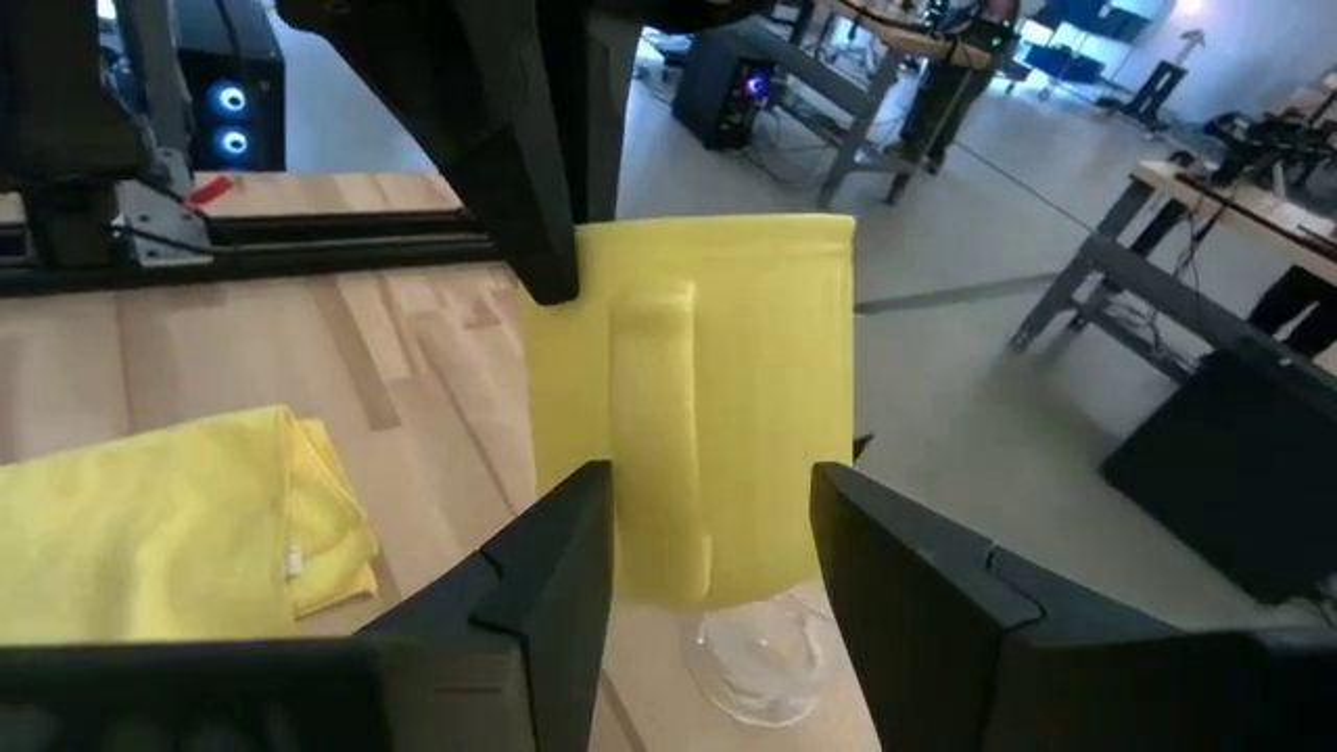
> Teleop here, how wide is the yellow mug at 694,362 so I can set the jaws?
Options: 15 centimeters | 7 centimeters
7 centimeters
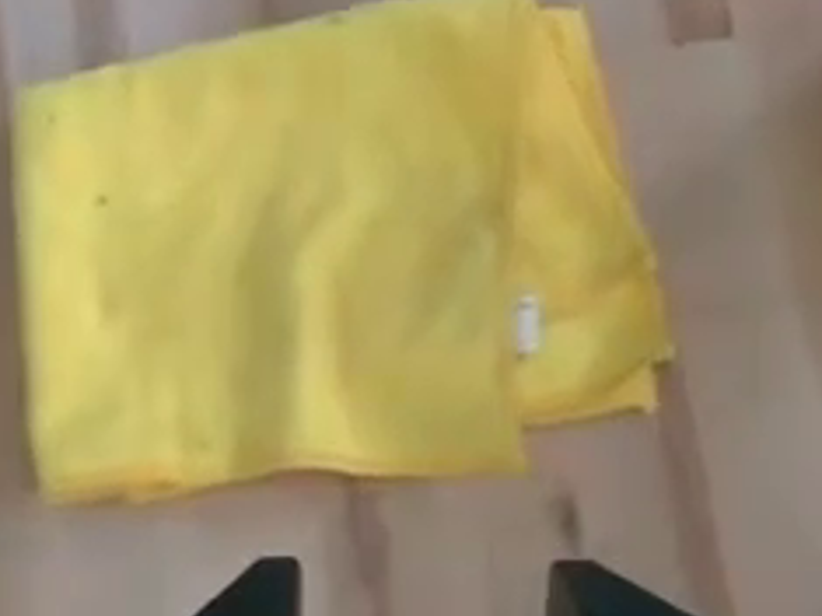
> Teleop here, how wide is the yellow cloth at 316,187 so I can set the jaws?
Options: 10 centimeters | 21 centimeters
21 centimeters
